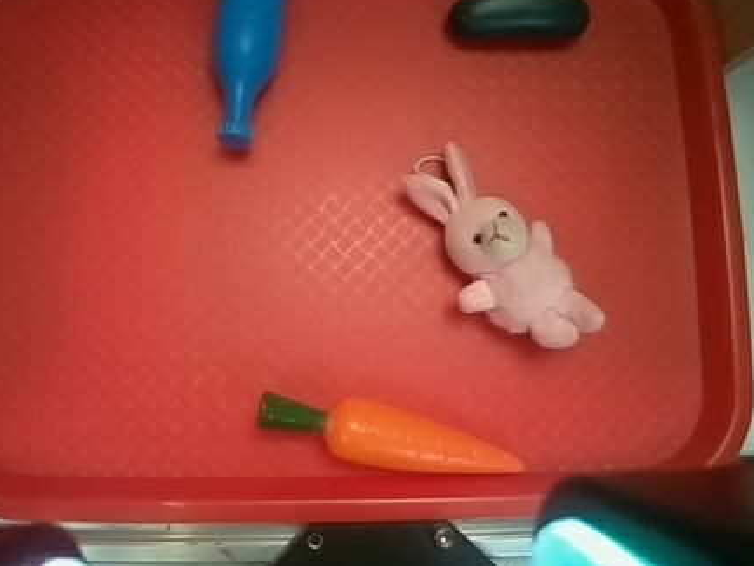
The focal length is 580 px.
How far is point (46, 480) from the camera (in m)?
0.287
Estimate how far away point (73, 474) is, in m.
0.289
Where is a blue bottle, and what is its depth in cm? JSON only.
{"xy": [249, 23], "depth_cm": 27.8}
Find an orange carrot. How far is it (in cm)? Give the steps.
Pixel: (395, 433)
Edge pixels: (259, 409), (523, 468)
Size in pixels = √((523 − 259)² + (468 − 409)²) = 271 px
Real size ≈ 13.1 cm
Distance from the camera = focal length × real size / size in pixels = 580 × 13.1 / 271 = 28.0 cm
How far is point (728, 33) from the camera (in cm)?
28.5
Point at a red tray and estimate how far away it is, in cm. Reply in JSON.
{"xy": [315, 257], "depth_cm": 29.5}
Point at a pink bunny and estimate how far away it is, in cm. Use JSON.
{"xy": [504, 249], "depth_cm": 27.2}
